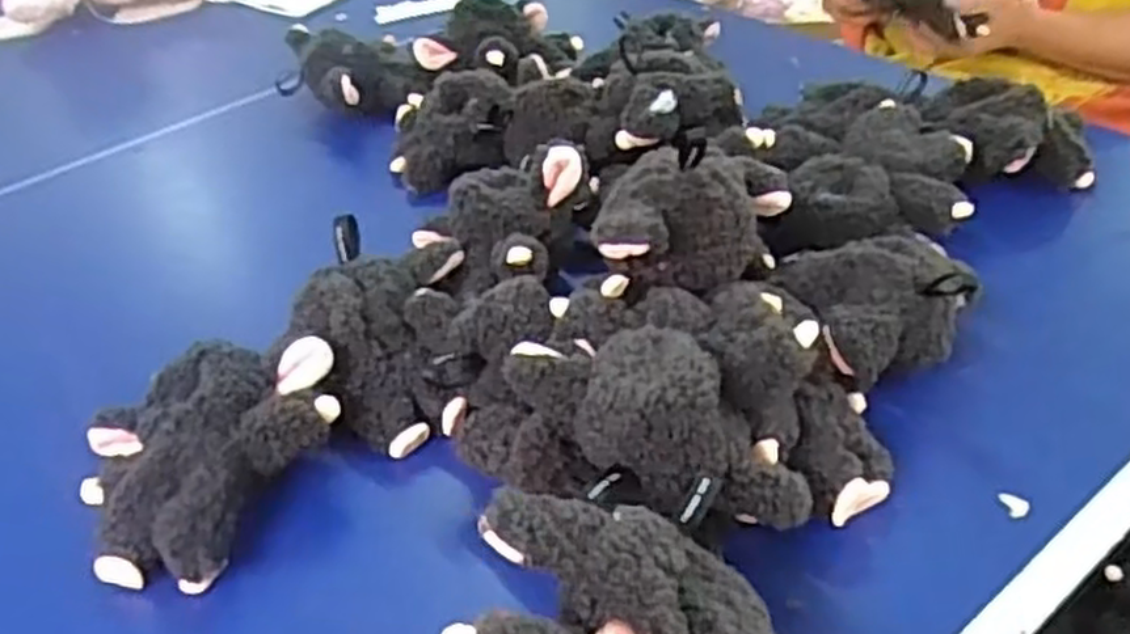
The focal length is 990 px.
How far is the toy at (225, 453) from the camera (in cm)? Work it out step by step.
Edges: (267, 356), (96, 577)
Physical size: about 13.8 cm
Size in the image = sqrt((267 - 96)^2 + (577 - 356)^2) = 279 px
Depth = focal length * physical size / size in the image = 990 * 13.8 / 279 = 49.0 cm
